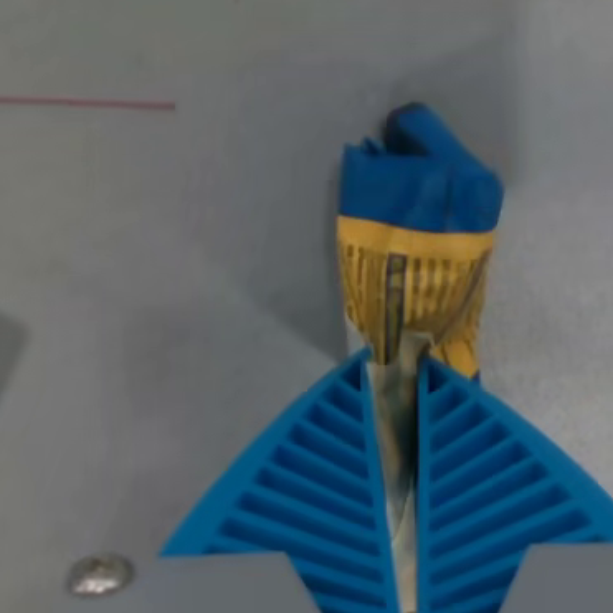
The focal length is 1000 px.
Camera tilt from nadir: 21 deg
